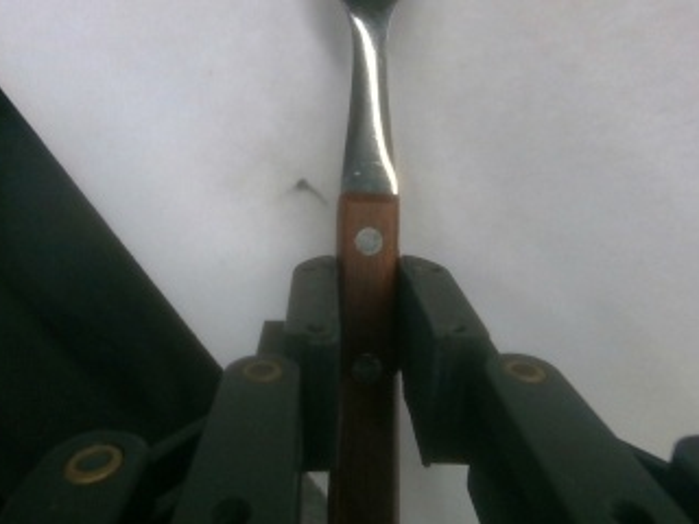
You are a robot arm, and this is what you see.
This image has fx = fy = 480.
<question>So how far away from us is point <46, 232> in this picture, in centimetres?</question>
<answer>12.7</answer>
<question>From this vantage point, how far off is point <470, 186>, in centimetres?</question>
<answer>12.5</answer>
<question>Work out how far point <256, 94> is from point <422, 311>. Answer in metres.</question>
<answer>0.077</answer>
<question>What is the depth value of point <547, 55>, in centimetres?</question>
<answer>12.5</answer>
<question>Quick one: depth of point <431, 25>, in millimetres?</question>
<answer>124</answer>
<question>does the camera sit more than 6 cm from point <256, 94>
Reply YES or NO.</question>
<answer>YES</answer>
